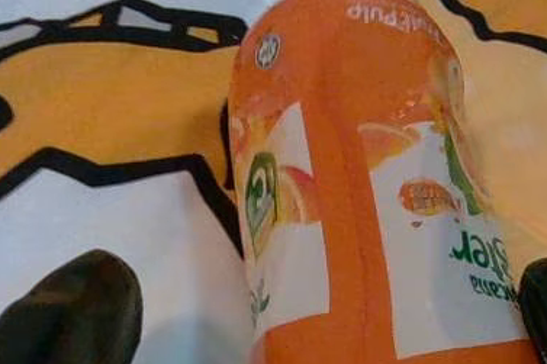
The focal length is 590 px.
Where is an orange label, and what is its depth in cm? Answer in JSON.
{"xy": [383, 308], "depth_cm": 8.8}
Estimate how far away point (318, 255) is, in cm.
9.6
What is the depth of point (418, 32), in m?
0.126
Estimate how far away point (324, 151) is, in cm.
10.6
